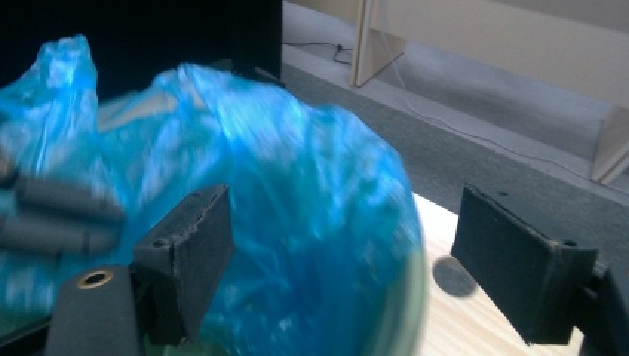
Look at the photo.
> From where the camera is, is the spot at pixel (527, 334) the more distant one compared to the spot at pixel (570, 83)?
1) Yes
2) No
2
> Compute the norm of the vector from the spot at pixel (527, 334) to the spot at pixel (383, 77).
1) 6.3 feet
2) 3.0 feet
1
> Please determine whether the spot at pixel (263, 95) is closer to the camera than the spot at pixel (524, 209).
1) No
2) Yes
1
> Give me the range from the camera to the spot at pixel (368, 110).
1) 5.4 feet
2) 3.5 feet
1
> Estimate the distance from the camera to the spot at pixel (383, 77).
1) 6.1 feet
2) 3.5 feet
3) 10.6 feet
1
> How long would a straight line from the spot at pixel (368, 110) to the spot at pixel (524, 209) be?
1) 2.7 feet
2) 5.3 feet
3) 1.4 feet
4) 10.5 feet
2
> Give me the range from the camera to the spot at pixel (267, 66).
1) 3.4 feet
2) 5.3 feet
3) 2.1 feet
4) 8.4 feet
2
